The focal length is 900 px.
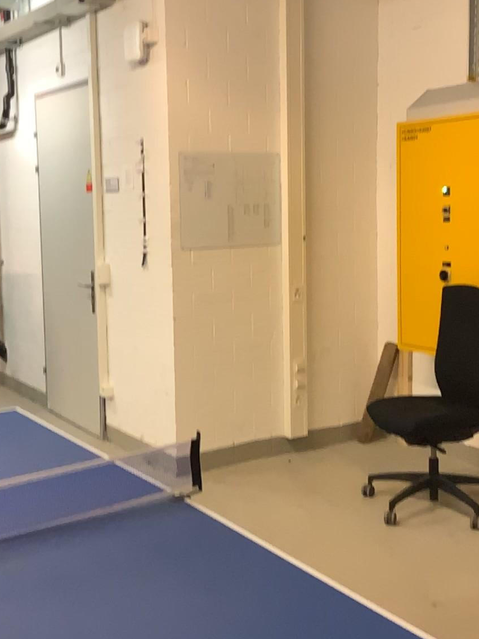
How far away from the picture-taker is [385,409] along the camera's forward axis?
4396 mm

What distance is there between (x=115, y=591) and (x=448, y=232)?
3.28 meters

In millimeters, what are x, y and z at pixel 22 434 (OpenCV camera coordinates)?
(-762, 404, 3220)

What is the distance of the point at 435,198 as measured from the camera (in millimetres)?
4729

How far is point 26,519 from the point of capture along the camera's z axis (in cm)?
219

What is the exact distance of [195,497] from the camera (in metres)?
4.79

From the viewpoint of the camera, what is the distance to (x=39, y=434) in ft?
10.5

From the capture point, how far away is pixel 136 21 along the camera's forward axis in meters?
4.85

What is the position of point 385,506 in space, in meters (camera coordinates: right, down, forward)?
(0.74, 0.95, 4.59)

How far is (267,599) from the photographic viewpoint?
185cm

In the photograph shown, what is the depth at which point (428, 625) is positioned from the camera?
3341 millimetres

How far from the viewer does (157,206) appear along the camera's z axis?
16.2 ft

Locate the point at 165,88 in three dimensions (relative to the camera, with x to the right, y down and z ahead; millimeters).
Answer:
(-398, -1248, 4827)
